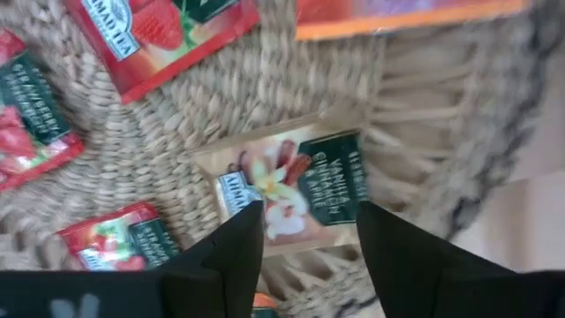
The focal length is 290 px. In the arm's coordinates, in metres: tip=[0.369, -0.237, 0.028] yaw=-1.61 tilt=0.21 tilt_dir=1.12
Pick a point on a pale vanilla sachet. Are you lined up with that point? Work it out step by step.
Pale vanilla sachet: pixel (291, 191)
Going straight down, the gripper lands at: (316, 187)
Gap right in the image ~ -0.012 m
Gap up in the image ~ -0.003 m
Image right, in the arm's axes = (cos(yaw), sin(yaw)) = (cos(-1.61), sin(-1.61)) = (-0.039, -0.999)
Image up, in the arm's axes = (-sin(yaw), cos(yaw)) = (0.999, -0.039)
Move = gap right * image right + gap up * image up = -0.012 * (-0.039, -0.999) + (-0.003) * (0.999, -0.039) = (-0.003, 0.012) m
Target = tip + move = (0.369, -0.237) + (-0.003, 0.012) = (0.366, -0.225) m
Length of the move = sqrt((-0.003)**2 + 0.012**2) = 0.012 m
Lined up (within 0.02 m)? 0.012 < 0.02, so yes
